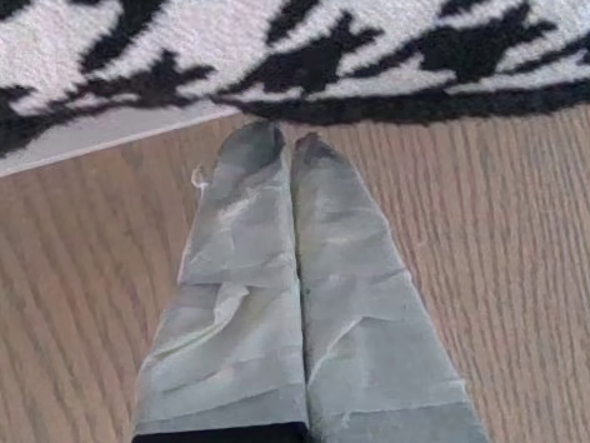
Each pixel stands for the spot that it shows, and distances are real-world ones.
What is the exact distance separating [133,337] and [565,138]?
0.174 m

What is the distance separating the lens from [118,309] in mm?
279

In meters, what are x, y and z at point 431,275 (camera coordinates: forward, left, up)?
(0.304, -0.049, -0.019)

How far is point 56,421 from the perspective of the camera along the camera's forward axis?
277 mm

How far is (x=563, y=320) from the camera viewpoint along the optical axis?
1.047 feet

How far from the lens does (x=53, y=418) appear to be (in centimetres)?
27.7

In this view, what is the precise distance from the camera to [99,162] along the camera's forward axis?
272 mm

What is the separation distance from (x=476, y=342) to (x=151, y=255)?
0.408 feet

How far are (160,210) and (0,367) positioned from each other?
77 mm

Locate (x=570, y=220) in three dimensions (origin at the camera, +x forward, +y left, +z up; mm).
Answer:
(316, -101, 1)

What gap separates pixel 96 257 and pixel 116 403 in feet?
0.171

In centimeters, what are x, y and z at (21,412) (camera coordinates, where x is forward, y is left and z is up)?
(27.4, 9.4, -6.6)

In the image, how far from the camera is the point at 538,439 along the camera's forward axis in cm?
32.1

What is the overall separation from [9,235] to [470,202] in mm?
165

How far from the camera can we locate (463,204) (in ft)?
1.000

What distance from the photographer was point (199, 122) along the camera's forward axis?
0.279 meters

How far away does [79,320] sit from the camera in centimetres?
27.6
